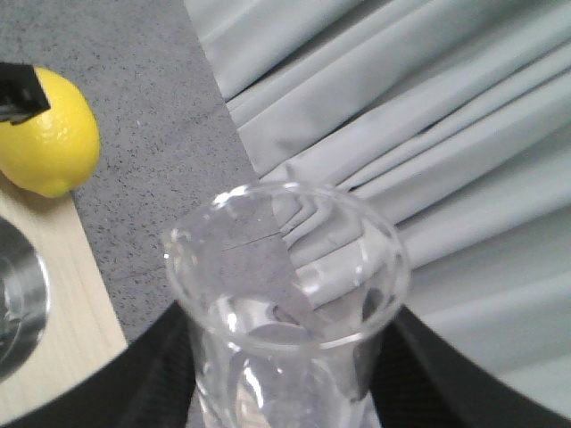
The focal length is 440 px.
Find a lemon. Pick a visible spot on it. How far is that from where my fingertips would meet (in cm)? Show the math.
Where the fingertips would meet: at (291, 323), depth: about 11.7 cm
Lemon: at (48, 152), depth: about 26.6 cm
Ahead = object depth - fingertip depth = 26.6 - 11.7 = 14.9 cm
Right of the fingertips: about -14.6 cm
Down from the fingertips: about -6.4 cm
Straight-line distance = sqrt(ahead^2 + right^2 + down^2) = sqrt(14.9^2 + (-14.6)^2 + (-6.4)^2) = 21.8 cm
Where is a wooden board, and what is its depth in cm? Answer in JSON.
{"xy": [82, 339], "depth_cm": 29.2}
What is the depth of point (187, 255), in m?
0.099
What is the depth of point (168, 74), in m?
0.549
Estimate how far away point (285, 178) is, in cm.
61.7
